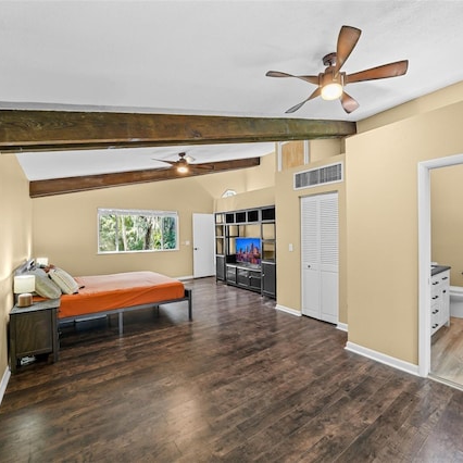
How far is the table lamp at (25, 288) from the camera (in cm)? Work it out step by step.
Endpoints: (24, 274), (24, 307)
Real size ~ 38.0 cm
Size in the image = 307 - 274 = 33 px
Focal length ~ 280 px
Distance from the camera = focal length * real size / size in the image = 280 * 38.0 / 33 = 322.4 cm
